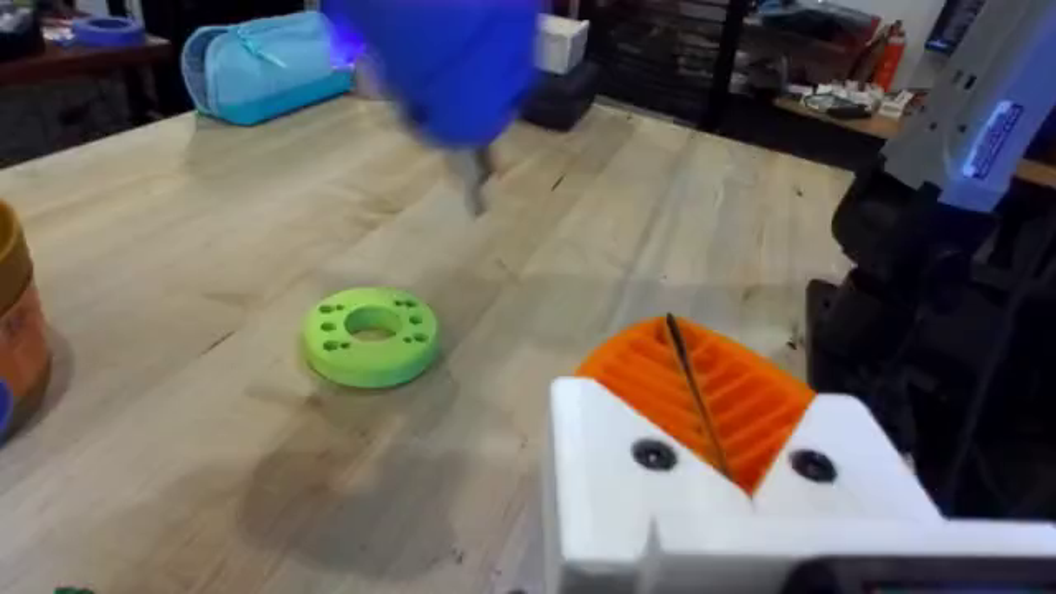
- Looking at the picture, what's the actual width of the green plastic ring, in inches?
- about 3.4 inches
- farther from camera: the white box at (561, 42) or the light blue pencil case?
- the white box
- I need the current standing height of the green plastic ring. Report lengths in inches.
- about 0.9 inches
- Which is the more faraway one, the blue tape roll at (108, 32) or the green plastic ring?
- the blue tape roll
